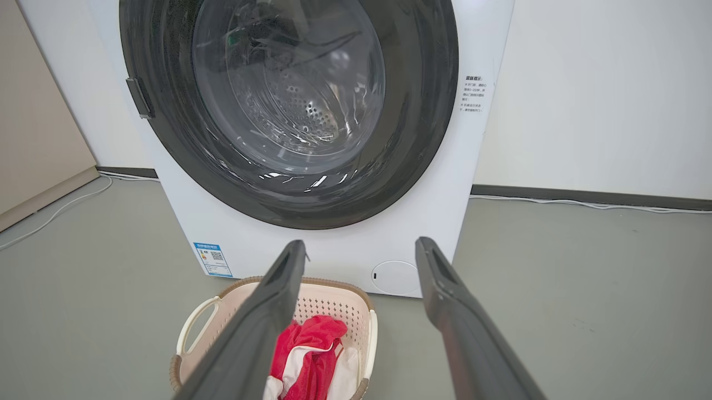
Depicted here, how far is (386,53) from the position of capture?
0.368m

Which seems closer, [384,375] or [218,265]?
[384,375]

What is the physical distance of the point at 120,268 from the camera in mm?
796

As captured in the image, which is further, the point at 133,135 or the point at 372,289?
the point at 133,135

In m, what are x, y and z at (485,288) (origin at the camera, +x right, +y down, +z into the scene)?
(0.334, 0.171, 0.699)

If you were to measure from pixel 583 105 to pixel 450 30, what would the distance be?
90.4 centimetres

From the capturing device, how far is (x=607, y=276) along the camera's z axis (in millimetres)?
725

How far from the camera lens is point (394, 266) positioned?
604 mm

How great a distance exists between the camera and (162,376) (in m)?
0.529

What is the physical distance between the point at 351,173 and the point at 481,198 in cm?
80.1

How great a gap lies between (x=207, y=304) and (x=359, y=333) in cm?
28.1

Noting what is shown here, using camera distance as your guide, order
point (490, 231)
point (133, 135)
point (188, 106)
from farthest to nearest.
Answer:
point (133, 135) > point (490, 231) > point (188, 106)

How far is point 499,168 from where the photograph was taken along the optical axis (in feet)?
3.588

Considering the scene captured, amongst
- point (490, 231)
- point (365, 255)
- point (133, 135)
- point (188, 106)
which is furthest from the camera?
point (133, 135)

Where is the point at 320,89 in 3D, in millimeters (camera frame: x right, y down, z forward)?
(-61, -222, 450)

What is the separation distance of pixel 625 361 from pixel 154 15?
102.5 cm

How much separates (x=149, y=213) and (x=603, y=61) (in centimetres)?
169.2

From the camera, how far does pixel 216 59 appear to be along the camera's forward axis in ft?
1.413

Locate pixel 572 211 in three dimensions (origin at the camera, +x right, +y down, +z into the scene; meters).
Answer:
(0.820, -0.042, 1.008)

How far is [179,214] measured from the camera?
61.3 centimetres

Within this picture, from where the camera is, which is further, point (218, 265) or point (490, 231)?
point (490, 231)

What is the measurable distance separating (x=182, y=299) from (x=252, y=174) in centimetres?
43.3

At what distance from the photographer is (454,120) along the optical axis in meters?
0.408
